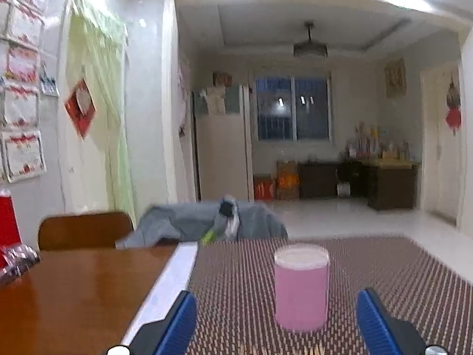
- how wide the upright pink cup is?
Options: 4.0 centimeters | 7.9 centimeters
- 7.9 centimeters
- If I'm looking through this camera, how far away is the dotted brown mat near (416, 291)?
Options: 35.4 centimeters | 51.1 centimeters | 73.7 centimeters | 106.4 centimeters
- 51.1 centimeters
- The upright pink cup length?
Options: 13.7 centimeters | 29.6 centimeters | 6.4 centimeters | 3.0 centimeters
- 13.7 centimeters
